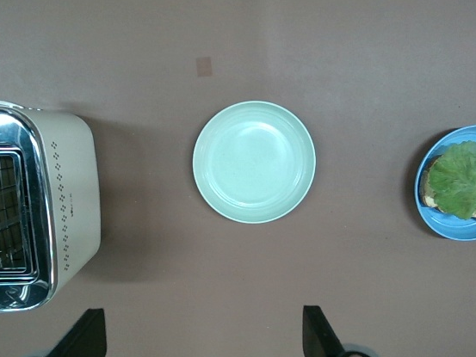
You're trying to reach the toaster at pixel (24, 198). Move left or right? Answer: left
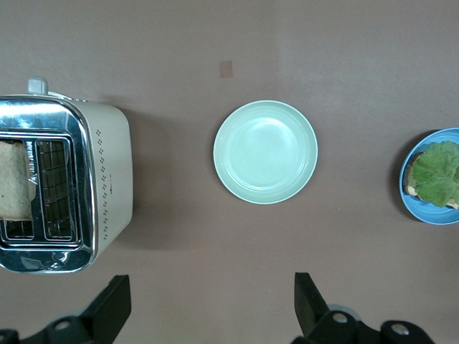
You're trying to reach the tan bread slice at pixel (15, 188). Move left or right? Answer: left
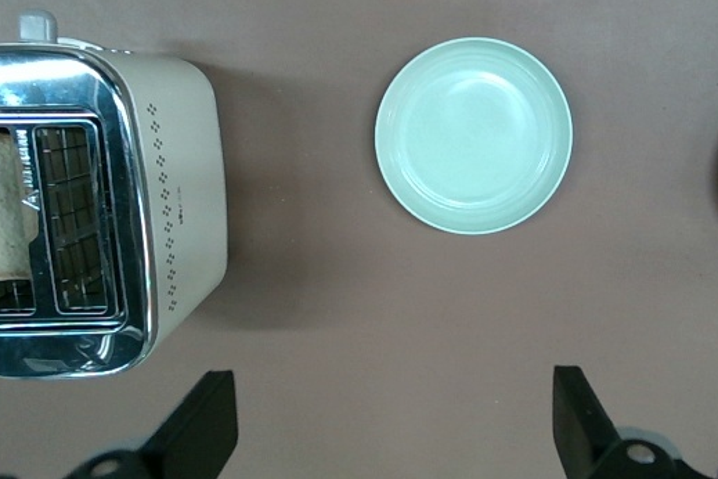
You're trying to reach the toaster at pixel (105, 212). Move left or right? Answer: left
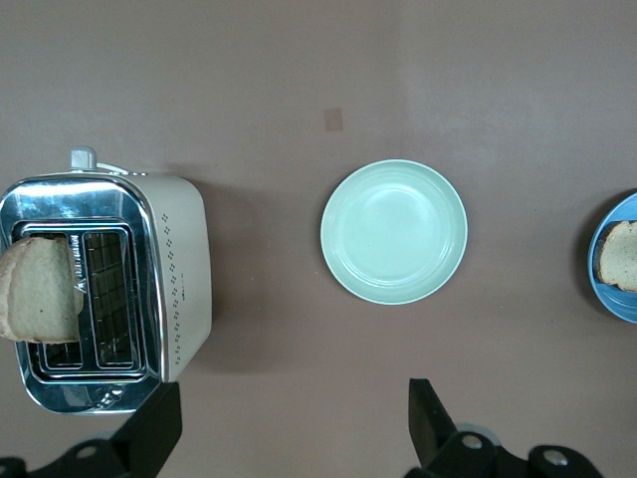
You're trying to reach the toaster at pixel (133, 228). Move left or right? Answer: left
